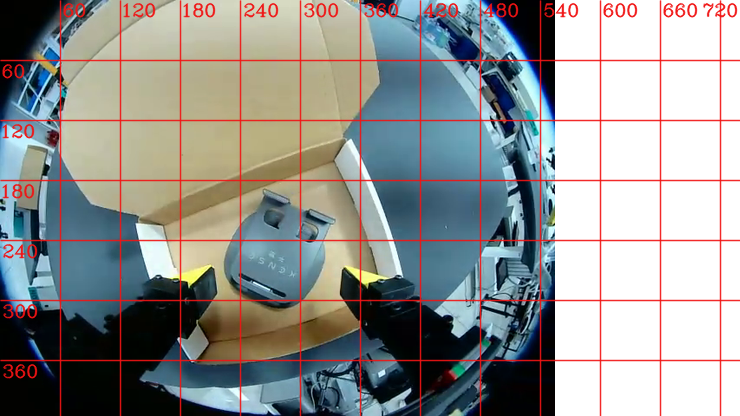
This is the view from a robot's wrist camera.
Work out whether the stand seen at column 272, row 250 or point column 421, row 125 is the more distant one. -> Point column 421, row 125.
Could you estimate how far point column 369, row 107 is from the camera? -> 17.4 centimeters.
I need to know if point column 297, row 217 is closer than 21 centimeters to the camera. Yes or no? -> Yes.
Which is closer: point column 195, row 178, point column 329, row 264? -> Point column 195, row 178.
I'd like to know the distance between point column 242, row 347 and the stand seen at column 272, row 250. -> 9.9 centimeters.
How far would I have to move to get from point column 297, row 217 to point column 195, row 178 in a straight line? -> 7.9 centimeters.
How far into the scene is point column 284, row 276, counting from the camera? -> 13.0 centimeters.
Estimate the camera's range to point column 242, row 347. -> 12.4 centimeters.
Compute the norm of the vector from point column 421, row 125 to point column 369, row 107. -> 8.0 centimeters.
